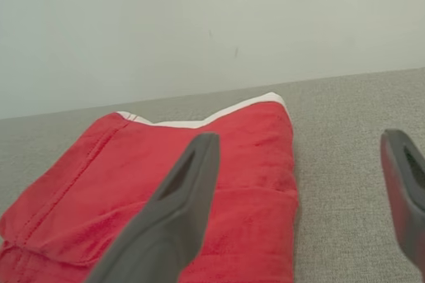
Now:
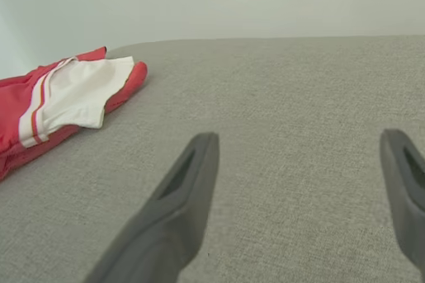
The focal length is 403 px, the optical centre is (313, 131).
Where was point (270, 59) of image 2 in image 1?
[24, 135]
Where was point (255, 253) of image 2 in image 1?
out of view
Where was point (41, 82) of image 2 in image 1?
out of view
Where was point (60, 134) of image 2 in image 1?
out of view
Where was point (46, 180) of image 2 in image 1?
out of view
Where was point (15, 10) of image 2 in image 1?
out of view
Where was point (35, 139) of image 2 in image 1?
out of view
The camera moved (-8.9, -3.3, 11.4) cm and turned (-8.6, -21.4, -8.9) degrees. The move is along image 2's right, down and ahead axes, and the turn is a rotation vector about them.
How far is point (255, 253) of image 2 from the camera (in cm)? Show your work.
Match in image 1: out of view, so can't triangulate
Depth by eye: about 21.5 cm
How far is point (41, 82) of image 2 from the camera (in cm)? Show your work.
Match in image 1: out of view, so can't triangulate
Depth by eye: about 40.7 cm
